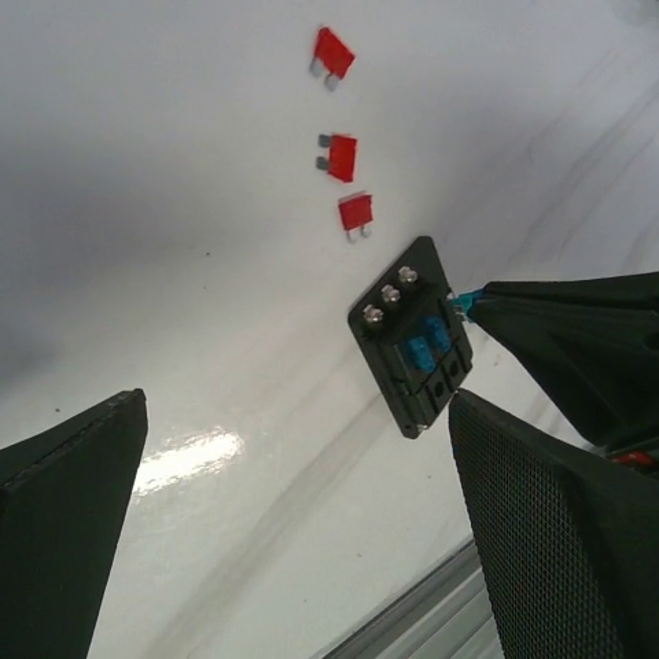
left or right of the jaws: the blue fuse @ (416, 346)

Right, that's it.

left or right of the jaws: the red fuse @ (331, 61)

Right, that's it.

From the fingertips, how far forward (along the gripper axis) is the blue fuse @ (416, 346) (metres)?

0.070 m more.

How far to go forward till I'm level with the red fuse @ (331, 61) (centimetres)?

14.7 cm forward.

